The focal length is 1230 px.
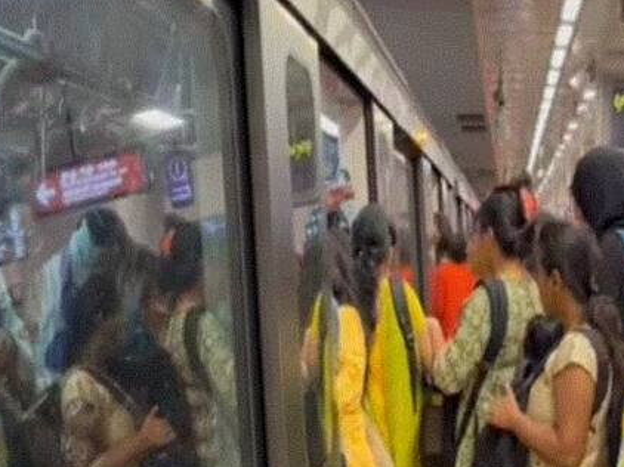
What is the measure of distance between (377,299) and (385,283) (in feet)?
0.25

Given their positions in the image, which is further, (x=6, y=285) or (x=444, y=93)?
(x=444, y=93)

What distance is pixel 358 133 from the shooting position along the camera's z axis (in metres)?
3.98

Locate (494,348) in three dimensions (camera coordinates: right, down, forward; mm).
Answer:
(465, 292, 3160)

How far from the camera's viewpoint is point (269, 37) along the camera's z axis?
7.18ft

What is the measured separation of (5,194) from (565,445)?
72.3 inches

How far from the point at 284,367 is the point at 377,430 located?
3.45 ft

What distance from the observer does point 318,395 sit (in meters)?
2.53

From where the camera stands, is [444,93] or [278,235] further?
[444,93]

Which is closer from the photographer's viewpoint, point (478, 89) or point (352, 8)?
point (352, 8)

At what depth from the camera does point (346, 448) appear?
2.92m

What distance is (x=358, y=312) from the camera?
3245 mm

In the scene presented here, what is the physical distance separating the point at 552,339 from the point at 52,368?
1.80 metres

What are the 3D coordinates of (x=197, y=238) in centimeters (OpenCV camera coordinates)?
(-18, 1, 193)

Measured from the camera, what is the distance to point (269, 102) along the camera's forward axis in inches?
84.6

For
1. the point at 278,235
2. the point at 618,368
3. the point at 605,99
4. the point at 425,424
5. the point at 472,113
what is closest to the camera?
the point at 278,235

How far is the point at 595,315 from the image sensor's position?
2.99m

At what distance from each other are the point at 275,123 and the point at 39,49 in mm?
835

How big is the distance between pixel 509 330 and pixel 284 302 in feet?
3.62

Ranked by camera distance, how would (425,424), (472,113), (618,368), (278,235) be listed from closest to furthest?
1. (278,235)
2. (618,368)
3. (425,424)
4. (472,113)

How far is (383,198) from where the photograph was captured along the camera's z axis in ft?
14.8

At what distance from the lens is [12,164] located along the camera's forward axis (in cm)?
129

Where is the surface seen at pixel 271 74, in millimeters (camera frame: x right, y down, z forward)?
(-72, -279, 2171)
